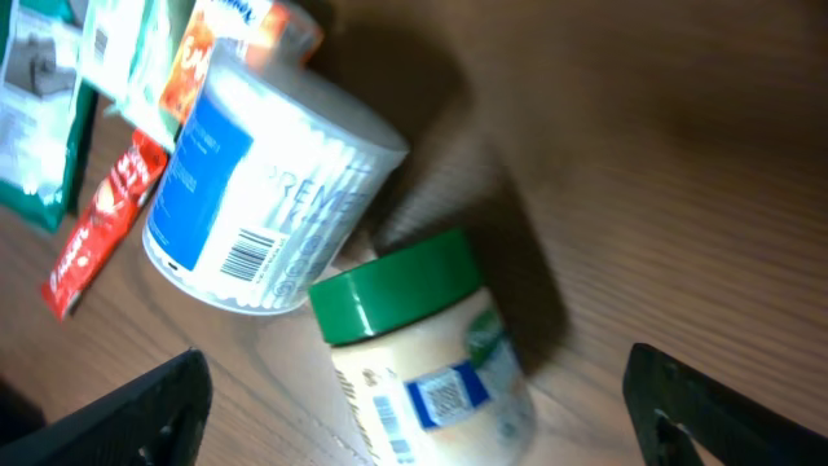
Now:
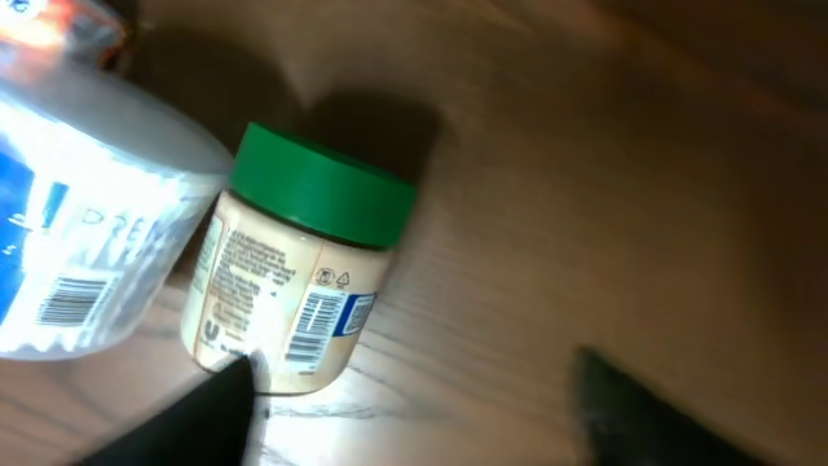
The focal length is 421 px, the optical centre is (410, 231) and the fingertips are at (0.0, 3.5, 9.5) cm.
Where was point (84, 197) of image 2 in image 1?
[270, 157]
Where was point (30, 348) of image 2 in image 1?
[212, 293]
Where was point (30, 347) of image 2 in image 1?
[212, 292]
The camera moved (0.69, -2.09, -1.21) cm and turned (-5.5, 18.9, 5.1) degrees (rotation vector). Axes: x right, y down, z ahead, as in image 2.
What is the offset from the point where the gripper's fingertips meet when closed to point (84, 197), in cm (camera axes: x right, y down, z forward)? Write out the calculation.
Same point in image 1: (270, 157)
Lens distortion: small
Without the rotation = (270, 157) rotated by (5.5, -18.9, -5.1) degrees = (73, 118)
Disparity in y = 118 − 197 = -79 px
Pixels from centre = 118 − 231 = -113 px
Depth = (focal length × move down − pixels from centre × move ahead) / disparity = (421 × (-2.09) − (-113) × (-1.21)) / (-79) = (-879.89 − 136.73) / (-79) = -1016.62 / (-79) = 12.9 cm
Right of the camera = (x − centre x) × depth / focal length = (84 − 410) × 12.9 / 421 = -10.0 cm
Down from the camera = (y − centre y) × depth / focal length = (197 − 231) × 12.9 / 421 = -1.0 cm
From the fingertips = (right, down, depth) − fingertips = (-10.0, -1.0, 12.9) − (0.0, 3.5, 9.5) = (-10.0, -4.5, 3.4) cm
If I closed now, would that point be between the fingertips? no
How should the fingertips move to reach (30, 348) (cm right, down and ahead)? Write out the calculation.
Same point in image 1: (212, 293)
Lens distortion: small
Without the rotation = (212, 293) rotated by (5.5, -18.9, -5.1) degrees = (14, 291)
Disparity in y = 291 − 348 = -57 px
Pixels from centre = 291 − 231 = 60 px
Depth = (focal length × move down − pixels from centre × move ahead) / disparity = (421 × (-2.09) − 60 × (-1.21)) / (-57) = (-879.89 − (-72.6)) / (-57) = -807.29 / (-57) = 14.2 cm
Right of the camera ≈ -13.0 cm
Down from the camera ≈ 4.0 cm
From the fingertips = (right, down, depth) − fingertips = (-13.0, 4.0, 14.2) − (0.0, 3.5, 9.5) = (-13.0, 0.5, 4.7) cm
If I closed now, would that point be between the fingertips? no
